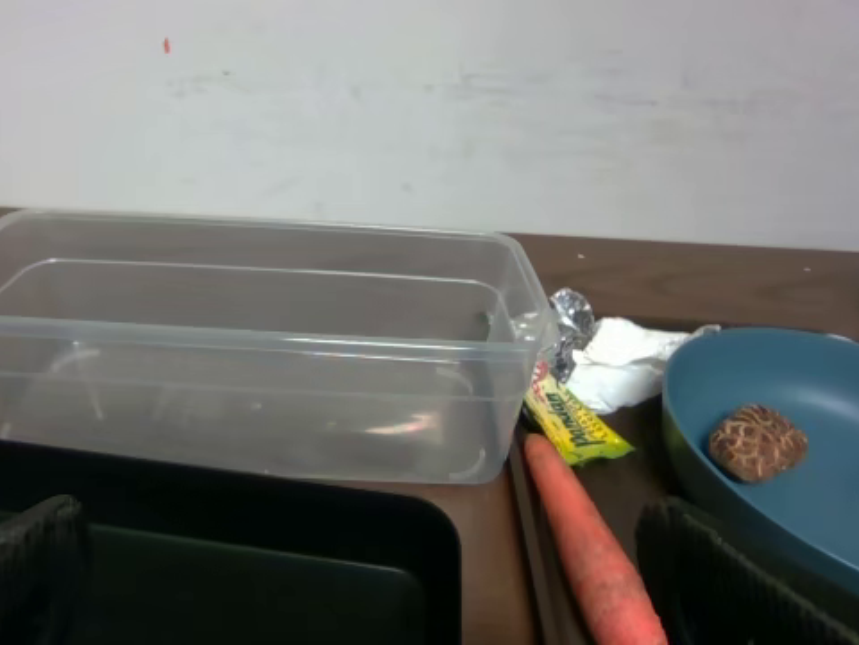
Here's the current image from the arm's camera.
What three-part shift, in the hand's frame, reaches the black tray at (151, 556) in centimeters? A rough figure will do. 10 centimeters left, 14 centimeters down and 12 centimeters forward
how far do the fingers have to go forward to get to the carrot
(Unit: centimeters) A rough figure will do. 12 centimeters
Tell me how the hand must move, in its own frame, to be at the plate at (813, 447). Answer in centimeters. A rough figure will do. 27 centimeters right, 15 centimeters down and 21 centimeters forward
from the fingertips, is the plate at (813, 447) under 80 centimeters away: yes
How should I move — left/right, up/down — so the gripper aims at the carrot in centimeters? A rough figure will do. 10 centimeters right and 13 centimeters down
